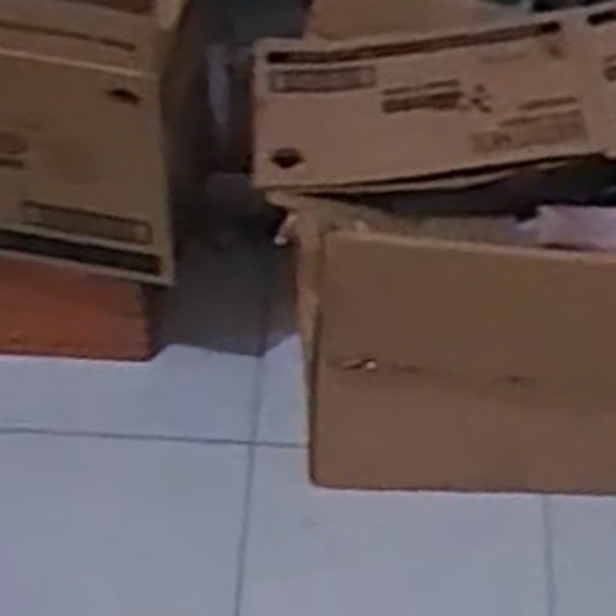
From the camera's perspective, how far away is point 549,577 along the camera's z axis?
168.4cm

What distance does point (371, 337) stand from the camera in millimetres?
1523

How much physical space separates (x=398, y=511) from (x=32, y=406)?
1.648 feet

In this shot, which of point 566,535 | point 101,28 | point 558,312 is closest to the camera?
point 101,28

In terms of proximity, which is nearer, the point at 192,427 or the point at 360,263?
the point at 360,263

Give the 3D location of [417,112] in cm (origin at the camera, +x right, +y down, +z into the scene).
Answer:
(12.2, -21.7, 153.3)

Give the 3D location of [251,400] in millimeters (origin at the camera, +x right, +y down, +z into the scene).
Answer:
(-75, 123, 1831)

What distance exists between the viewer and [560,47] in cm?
156.8

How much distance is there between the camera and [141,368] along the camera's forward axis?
1838mm

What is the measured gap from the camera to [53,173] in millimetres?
1507

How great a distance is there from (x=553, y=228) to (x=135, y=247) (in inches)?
18.97

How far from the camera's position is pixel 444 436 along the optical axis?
1.66 meters

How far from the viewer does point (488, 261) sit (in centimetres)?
143.2

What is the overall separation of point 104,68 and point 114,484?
62.0 cm

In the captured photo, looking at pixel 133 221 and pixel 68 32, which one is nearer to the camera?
pixel 68 32

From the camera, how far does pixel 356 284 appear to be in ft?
4.79

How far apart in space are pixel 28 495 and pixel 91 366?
0.610 feet

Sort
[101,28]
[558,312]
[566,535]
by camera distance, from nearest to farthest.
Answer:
1. [101,28]
2. [558,312]
3. [566,535]

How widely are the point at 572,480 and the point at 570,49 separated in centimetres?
53.3

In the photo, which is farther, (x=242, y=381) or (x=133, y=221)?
(x=242, y=381)

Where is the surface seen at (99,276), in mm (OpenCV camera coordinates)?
(-249, -37, 1656)

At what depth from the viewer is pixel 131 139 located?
57.52 inches

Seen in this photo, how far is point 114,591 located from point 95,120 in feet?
2.12
